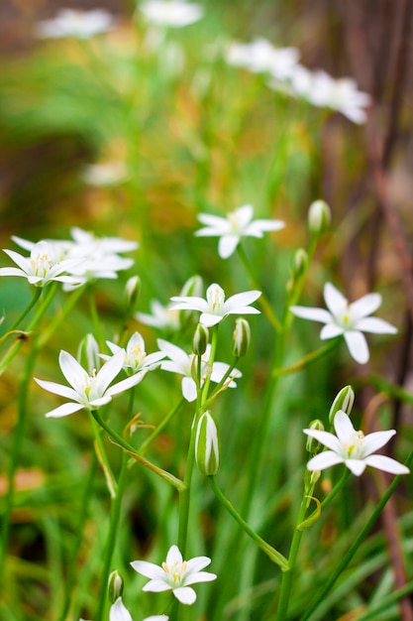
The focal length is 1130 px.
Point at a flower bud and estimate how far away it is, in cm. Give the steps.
Location: (207, 445)
Endpoints: (205, 412), (209, 475)
Apparent size = sqrt((209 - 205)^2 + (475 - 412)^2) = 63 px
Real size: about 2.1 cm
Depth = focal length * real size / apparent size = 1130 * 2.1 / 63 = 37.7 cm
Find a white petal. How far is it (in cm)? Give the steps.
Location: (386, 464)
Endpoints: (365, 458), (409, 471)
Apparent size = sqrt((409 - 365)^2 + (471 - 458)^2) = 46 px
Real size: about 1.4 cm
Depth = focal length * real size / apparent size = 1130 * 1.4 / 46 = 34.4 cm
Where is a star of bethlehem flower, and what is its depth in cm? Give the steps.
Location: (88, 384)
Endpoints: (45, 389), (144, 373)
Apparent size = sqrt((144 - 45)^2 + (389 - 373)^2) = 100 px
Real size: about 3.4 cm
Depth = focal length * real size / apparent size = 1130 * 3.4 / 100 = 38.4 cm
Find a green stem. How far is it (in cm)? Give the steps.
Location: (248, 529)
Endpoints: (208, 476), (286, 570)
Apparent size = sqrt((286 - 208)^2 + (570 - 476)^2) = 122 px
Real size: about 4.1 cm
Depth = focal length * real size / apparent size = 1130 * 4.1 / 122 = 38.0 cm
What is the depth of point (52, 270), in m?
0.408
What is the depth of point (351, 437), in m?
0.367
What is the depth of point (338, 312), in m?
0.462
